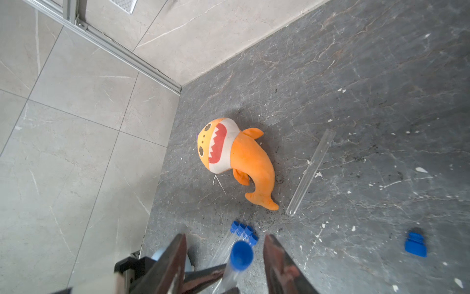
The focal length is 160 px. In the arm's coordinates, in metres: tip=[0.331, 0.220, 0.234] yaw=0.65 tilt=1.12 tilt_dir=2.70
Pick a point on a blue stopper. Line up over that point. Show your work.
Blue stopper: pixel (242, 251)
Where the gripper would land: (331, 239)
Offset right in the image ≈ -0.009 m
Offset up in the image ≈ -0.007 m
Image right, in the arm's axes = (cos(yaw), sin(yaw)) = (cos(0.65), sin(0.65)) = (0.796, 0.605)
Image up, in the arm's axes = (-sin(yaw), cos(yaw)) = (-0.605, 0.796)
Move = offset right × image right + offset up × image up = -0.009 × (0.796, 0.605) + (-0.007) × (-0.605, 0.796) = (-0.003, -0.011) m
Goal = tip + move = (0.331, 0.220) + (-0.003, -0.011) = (0.328, 0.209) m
Distance to move = √((-0.003)² + (-0.011)²) = 0.011 m
Lined up before moving (within 0.02 m)? 0.011 < 0.02, so yes
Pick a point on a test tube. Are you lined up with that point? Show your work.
Test tube: pixel (325, 142)
Where the gripper would land: (331, 239)
Offset right in the image ≈ 0.027 m (measured parallel to the ground, though from here the point appears left of the landing spot)
Offset up in the image ≈ 0.134 m
Image right, in the arm's axes = (cos(yaw), sin(yaw)) = (cos(0.65), sin(0.65)) = (0.796, 0.605)
Image up, in the arm's axes = (-sin(yaw), cos(yaw)) = (-0.605, 0.796)
Move = offset right × image right + offset up × image up = 0.027 × (0.796, 0.605) + 0.134 × (-0.605, 0.796) = (-0.060, 0.123) m
Goal = tip + move = (0.331, 0.220) + (-0.060, 0.123) = (0.271, 0.343) m
Distance to move = √((-0.060)² + 0.123²) = 0.137 m
Lined up (within 0.02 m)? 0.137 ≥ 0.02, so no
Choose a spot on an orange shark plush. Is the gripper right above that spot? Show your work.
Orange shark plush: pixel (229, 149)
Where the gripper would land: (331, 239)
Offset right in the image ≈ -0.128 m
Offset up in the image ≈ 0.147 m
Image right, in the arm's axes = (cos(yaw), sin(yaw)) = (cos(0.65), sin(0.65)) = (0.796, 0.605)
Image up, in the arm's axes = (-sin(yaw), cos(yaw)) = (-0.605, 0.796)
Move = offset right × image right + offset up × image up = -0.128 × (0.796, 0.605) + 0.147 × (-0.605, 0.796) = (-0.191, 0.040) m
Goal = tip + move = (0.331, 0.220) + (-0.191, 0.040) = (0.140, 0.260) m
Distance to move = √((-0.191)² + 0.040²) = 0.195 m
Lined up (within 0.02 m)? 0.195 ≥ 0.02, so no
